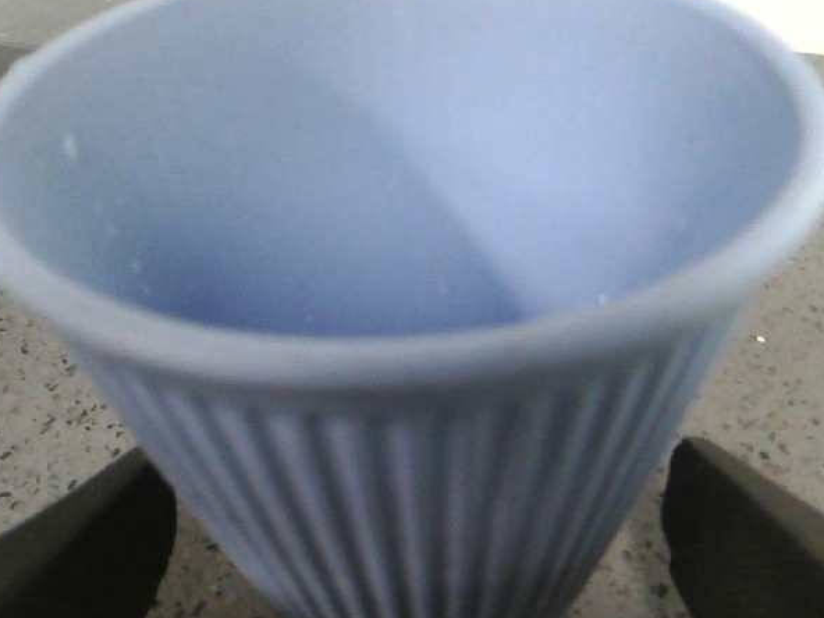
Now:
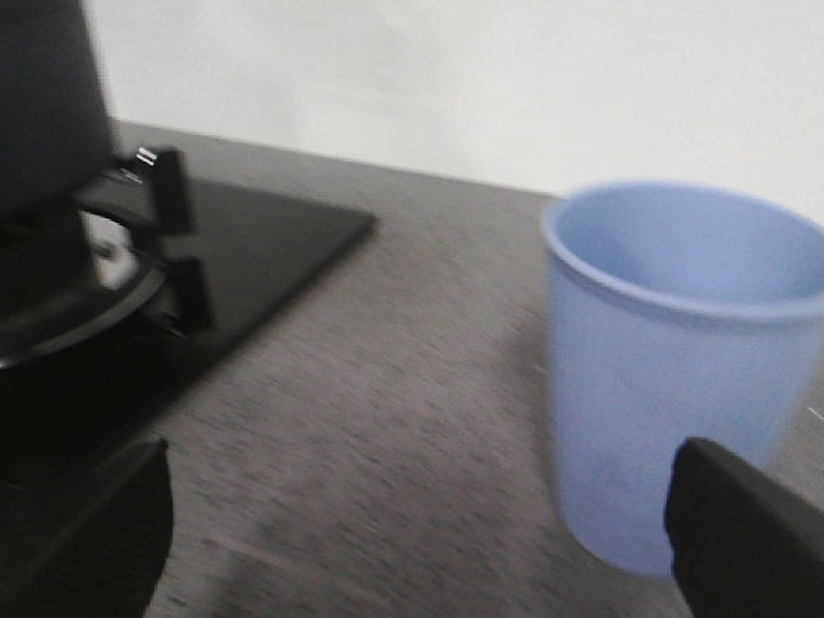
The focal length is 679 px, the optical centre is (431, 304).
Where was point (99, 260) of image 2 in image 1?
out of view
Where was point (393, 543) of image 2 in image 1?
out of view
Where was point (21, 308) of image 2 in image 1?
out of view
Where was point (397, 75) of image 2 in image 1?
out of view
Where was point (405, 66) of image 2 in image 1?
out of view
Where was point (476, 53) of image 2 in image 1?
out of view
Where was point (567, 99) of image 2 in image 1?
out of view
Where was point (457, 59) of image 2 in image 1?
out of view
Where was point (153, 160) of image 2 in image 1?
out of view
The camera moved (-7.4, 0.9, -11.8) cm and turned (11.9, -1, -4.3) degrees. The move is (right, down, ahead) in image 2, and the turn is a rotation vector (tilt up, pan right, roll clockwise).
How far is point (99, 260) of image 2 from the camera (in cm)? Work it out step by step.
Same point in image 1: out of view, so can't triangulate
Depth by eye ≈ 36.3 cm
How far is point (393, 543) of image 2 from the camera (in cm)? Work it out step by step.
Same point in image 1: out of view, so can't triangulate
Depth by eye ≈ 23.1 cm
